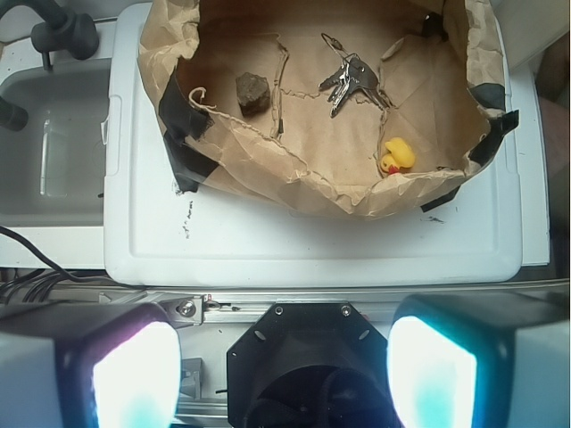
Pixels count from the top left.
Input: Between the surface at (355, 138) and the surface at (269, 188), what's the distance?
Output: 14.6 cm
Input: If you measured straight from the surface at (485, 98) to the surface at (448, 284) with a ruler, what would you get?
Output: 17.6 cm
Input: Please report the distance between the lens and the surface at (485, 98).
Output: 17.9 cm
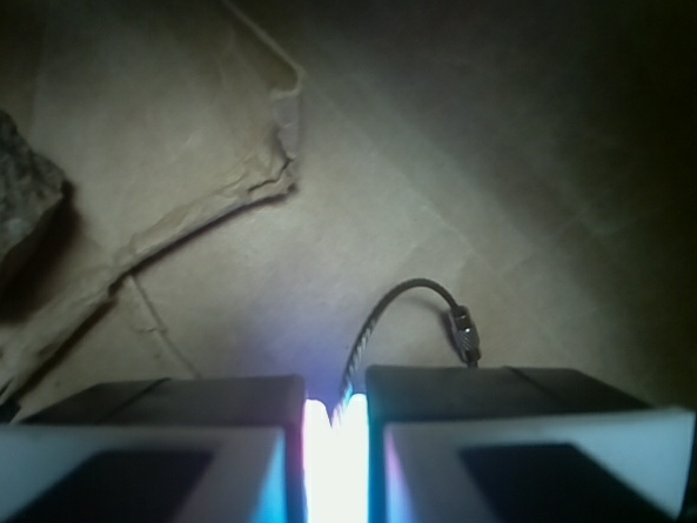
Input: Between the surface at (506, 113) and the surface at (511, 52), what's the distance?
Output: 1.2 cm
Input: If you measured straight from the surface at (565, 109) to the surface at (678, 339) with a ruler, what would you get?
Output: 6.0 cm
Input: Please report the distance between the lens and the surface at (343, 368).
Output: 8.1 cm
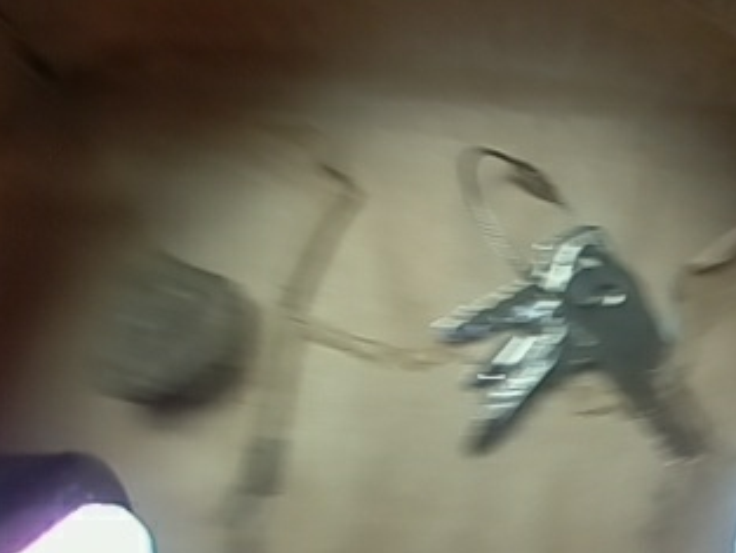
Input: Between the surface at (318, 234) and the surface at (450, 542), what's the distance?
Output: 8.8 cm
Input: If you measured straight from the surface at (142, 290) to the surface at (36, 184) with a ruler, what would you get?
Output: 6.0 cm
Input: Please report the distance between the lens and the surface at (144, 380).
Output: 18.1 cm
